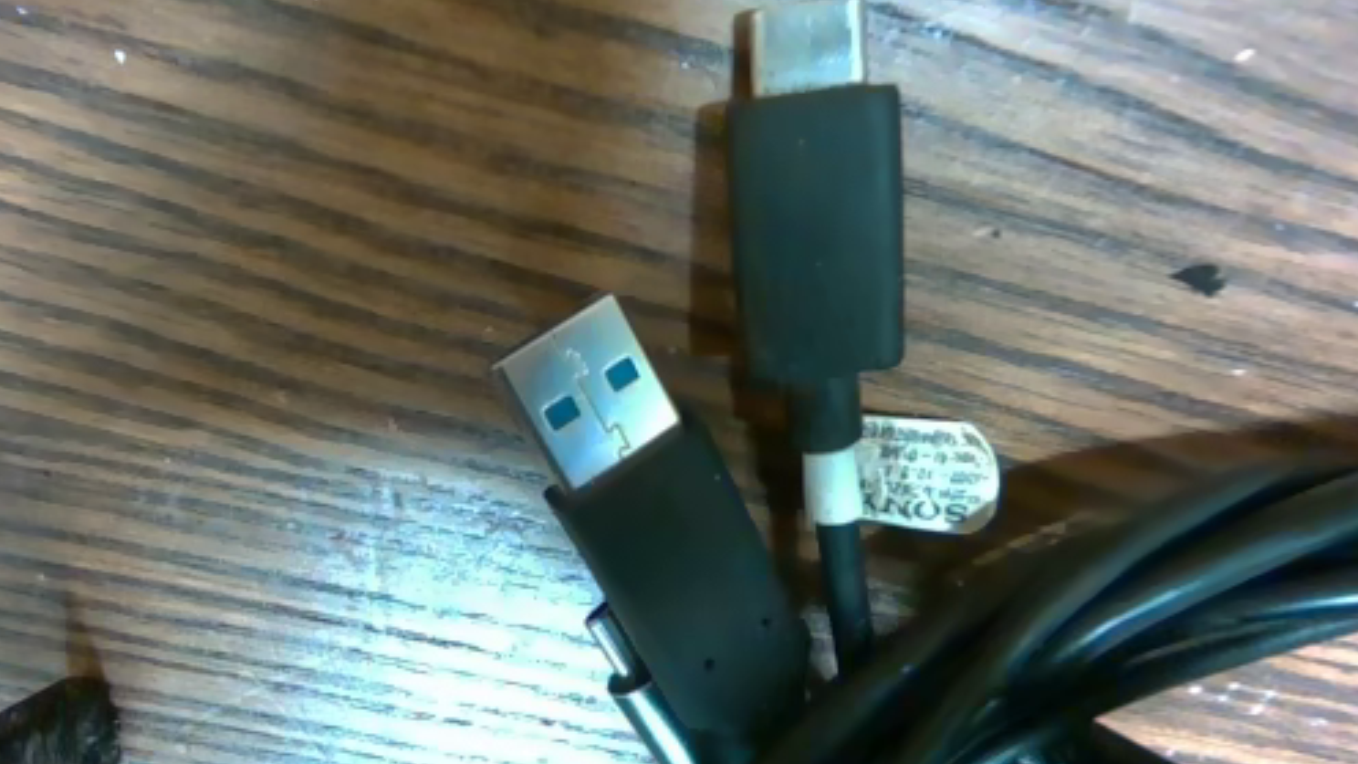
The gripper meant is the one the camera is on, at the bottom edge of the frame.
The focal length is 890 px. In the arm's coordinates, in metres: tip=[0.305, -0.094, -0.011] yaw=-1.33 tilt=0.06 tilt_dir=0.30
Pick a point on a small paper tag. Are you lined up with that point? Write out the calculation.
Small paper tag: pixel (926, 461)
Spot straight below the gripper: (542, 723)
Error right in the image ≈ 0.036 m
Error up in the image ≈ 0.032 m
Image right, in the arm's axes = (cos(yaw), sin(yaw)) = (cos(-1.33), sin(-1.33)) = (0.238, -0.971)
Image up, in the arm's axes = (-sin(yaw), cos(yaw)) = (0.971, 0.238)
Move = error right * image right + error up * image up = 0.036 * (0.238, -0.971) + 0.032 * (0.971, 0.238) = (0.040, -0.027) m
Target = tip + move = (0.305, -0.094) + (0.040, -0.027) = (0.345, -0.121) m
Length of the move = sqrt(0.040^2 + (-0.027)^2) = 0.048 m
Lined up (within 0.02 m)? 0.048 >= 0.02, so no
